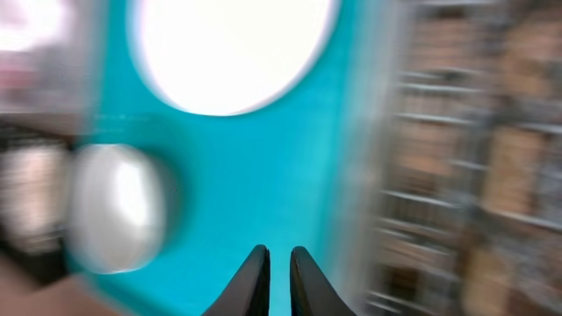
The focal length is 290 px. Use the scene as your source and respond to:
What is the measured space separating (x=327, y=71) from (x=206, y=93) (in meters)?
0.107

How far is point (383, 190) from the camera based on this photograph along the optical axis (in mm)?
205

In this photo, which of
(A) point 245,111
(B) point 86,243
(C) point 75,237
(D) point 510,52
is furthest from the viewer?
(C) point 75,237

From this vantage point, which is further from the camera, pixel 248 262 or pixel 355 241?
pixel 355 241

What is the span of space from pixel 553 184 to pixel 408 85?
101 mm

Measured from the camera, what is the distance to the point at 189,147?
10.95 inches

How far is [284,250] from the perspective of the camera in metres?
0.239

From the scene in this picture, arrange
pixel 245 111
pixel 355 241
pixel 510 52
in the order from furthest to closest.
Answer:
1. pixel 245 111
2. pixel 355 241
3. pixel 510 52

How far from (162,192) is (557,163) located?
29.2cm

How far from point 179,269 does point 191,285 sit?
0.021m

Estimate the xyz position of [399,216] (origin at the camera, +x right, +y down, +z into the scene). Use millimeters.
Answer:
(85, 42, 201)

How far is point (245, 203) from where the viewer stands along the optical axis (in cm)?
25.4

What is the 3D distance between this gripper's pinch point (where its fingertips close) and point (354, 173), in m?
0.133

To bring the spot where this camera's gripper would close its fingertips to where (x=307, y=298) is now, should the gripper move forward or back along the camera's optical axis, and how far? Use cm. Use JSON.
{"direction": "back", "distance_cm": 3.4}

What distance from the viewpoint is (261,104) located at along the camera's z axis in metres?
0.245

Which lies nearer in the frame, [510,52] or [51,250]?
[510,52]

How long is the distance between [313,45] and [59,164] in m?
0.361

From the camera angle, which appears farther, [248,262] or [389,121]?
[389,121]

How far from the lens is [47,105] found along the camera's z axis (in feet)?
1.207

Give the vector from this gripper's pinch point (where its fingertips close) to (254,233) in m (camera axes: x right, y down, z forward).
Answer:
(-0.021, 0.033, 0.156)

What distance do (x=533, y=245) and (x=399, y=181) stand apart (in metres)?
0.083

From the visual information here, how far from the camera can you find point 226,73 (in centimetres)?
24.8

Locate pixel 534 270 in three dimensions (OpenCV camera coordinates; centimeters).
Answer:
(15.4, 6.9, 17.0)

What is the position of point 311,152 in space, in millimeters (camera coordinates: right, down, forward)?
(26, -4, 227)

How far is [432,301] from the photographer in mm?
192

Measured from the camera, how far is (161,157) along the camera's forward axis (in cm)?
29.3

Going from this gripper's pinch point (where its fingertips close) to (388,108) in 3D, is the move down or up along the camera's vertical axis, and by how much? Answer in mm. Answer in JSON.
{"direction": "up", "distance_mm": 69}
